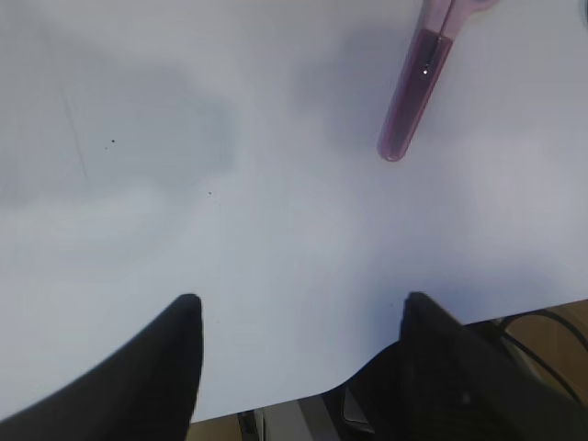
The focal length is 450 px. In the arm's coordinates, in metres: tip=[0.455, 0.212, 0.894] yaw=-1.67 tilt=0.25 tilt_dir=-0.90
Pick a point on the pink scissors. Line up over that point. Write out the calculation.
Pink scissors: at (442, 20)
Going straight down, the gripper lands at: (257, 220)
Offset right in the picture ≈ 0.097 m
Offset up in the picture ≈ 0.104 m
Picture right, in the arm's axes = (cos(yaw), sin(yaw)) = (cos(-1.67), sin(-1.67)) = (-0.099, -0.995)
Picture up, in the arm's axes = (-sin(yaw), cos(yaw)) = (0.995, -0.099)
Move = offset right × picture right + offset up × picture up = 0.097 × (-0.099, -0.995) + 0.104 × (0.995, -0.099) = (0.094, -0.107) m
New position = tip + move = (0.455, 0.212) + (0.094, -0.107) = (0.549, 0.105) m
Length of the move = √(0.094² + (-0.107)²) = 0.142 m
Already lined up (within 0.02 m)? 0.142 ≥ 0.02, so no
